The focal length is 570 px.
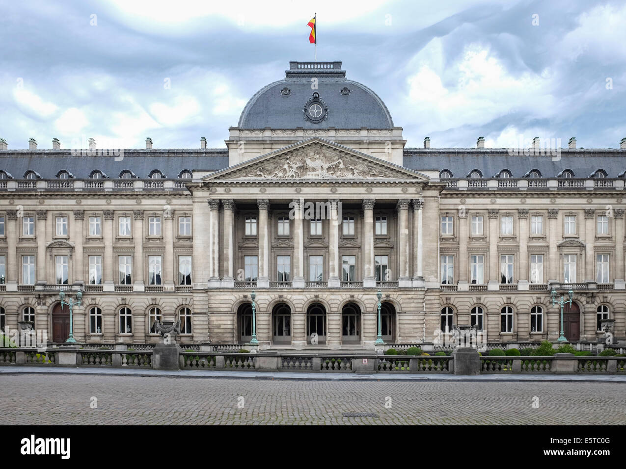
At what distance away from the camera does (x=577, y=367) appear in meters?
30.6

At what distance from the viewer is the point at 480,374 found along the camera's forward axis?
29825 millimetres

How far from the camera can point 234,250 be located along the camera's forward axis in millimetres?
58344

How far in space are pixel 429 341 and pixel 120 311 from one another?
104 feet

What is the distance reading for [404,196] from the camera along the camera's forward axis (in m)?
54.8

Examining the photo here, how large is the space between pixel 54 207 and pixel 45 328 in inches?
496

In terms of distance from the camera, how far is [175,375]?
28512 mm

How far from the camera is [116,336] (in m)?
58.9

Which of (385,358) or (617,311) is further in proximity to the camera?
(617,311)

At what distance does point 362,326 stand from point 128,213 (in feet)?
89.2

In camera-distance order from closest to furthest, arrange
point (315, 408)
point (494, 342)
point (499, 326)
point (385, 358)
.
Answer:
point (315, 408) < point (385, 358) < point (494, 342) < point (499, 326)

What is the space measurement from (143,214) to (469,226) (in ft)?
113

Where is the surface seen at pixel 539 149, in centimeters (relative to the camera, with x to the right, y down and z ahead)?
(2566, -964, 6403)

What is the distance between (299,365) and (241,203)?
28.3 metres

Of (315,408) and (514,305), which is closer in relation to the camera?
(315,408)

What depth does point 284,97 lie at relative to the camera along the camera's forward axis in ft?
193

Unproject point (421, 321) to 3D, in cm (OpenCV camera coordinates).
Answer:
(1035, 830, 5427)

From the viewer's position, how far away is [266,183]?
54.5 m

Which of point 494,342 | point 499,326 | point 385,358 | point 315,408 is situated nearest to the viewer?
point 315,408

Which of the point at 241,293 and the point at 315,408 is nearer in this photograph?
the point at 315,408

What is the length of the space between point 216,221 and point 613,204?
136ft

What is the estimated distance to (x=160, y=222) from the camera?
197 feet

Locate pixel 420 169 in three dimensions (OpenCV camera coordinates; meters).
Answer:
(11.10, -6.70, 58.74)
